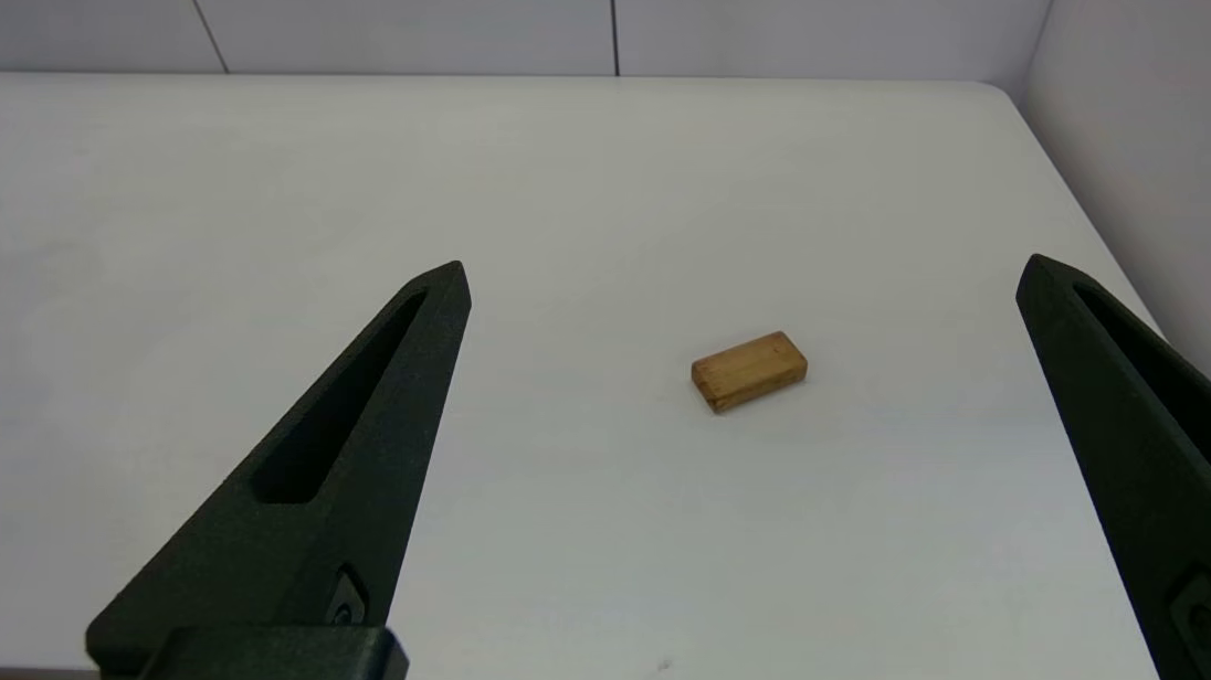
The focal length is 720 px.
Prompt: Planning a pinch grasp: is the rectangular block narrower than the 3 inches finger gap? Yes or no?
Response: yes

